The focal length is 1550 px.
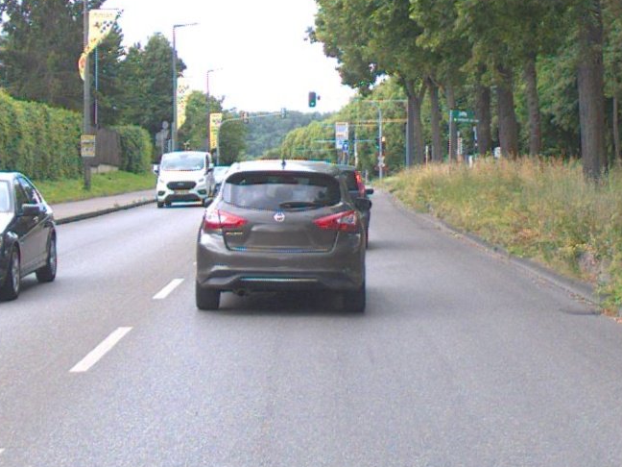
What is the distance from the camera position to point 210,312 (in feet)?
51.5

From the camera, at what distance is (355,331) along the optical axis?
47.1 feet

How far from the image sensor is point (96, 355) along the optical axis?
12.6 meters

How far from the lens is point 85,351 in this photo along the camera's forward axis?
12811 mm

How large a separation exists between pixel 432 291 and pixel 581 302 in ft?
6.97

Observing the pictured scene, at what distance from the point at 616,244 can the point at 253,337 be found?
690 cm

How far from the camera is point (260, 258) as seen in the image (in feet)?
50.2

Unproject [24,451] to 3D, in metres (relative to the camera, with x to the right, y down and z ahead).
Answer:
(-1.52, 1.10, 8.38)

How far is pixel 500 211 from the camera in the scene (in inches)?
1237

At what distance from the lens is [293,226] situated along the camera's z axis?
15.3 metres

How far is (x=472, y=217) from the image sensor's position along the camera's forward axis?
1383 inches

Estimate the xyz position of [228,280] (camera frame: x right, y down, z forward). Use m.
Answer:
(-0.81, 0.44, 15.36)

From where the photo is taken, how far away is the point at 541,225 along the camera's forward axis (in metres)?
25.1

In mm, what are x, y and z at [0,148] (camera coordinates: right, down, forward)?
(-11168, -2910, 56048)
